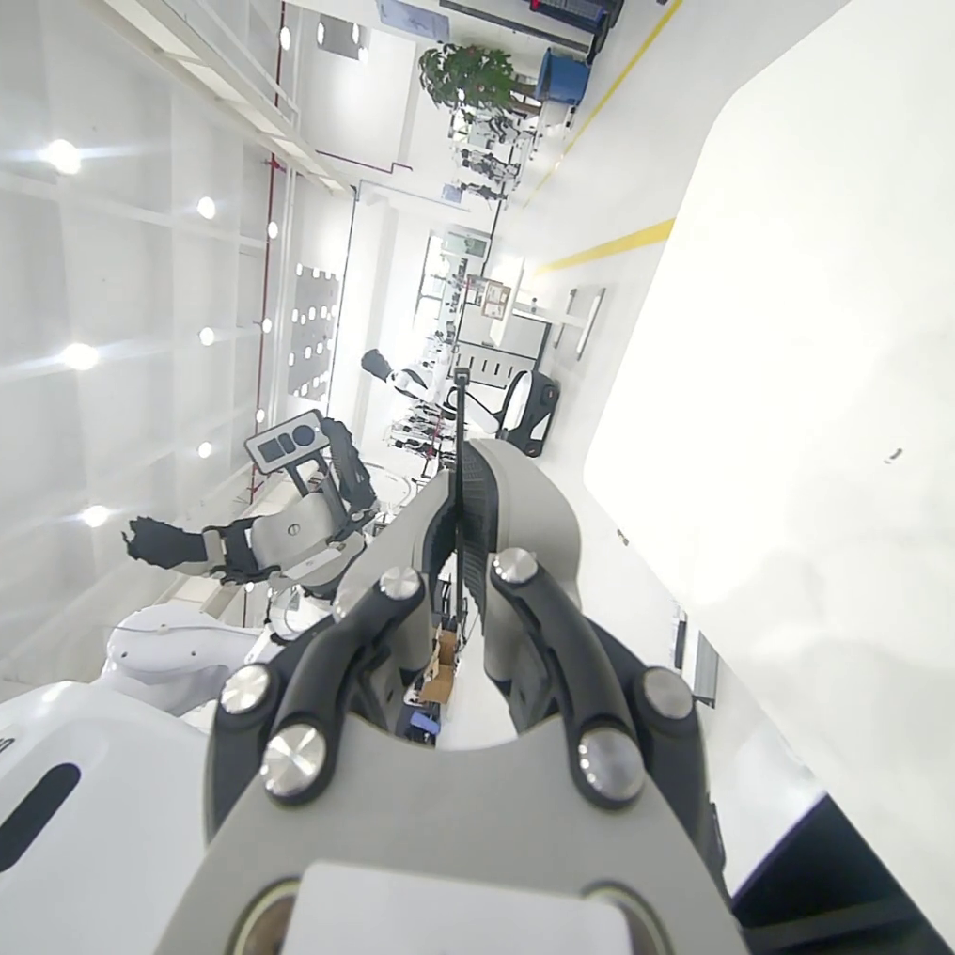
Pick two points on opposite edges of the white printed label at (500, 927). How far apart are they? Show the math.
Physical span ≈ 3.5 cm
Edge pixels: (289, 927), (626, 927)
Apparent span = 626 - 289 = 337 px
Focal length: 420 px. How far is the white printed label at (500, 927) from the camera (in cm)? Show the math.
Depth = focal length · physical span / apparent span = 420 · 3.5 / 337 = 4.4 cm
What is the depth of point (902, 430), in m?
0.273
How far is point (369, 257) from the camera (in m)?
7.149
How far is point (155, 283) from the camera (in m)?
5.185
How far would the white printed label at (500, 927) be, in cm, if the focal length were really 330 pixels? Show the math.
Depth = focal length · physical span / apparent span = 330 · 3.5 / 337 = 3.4 cm
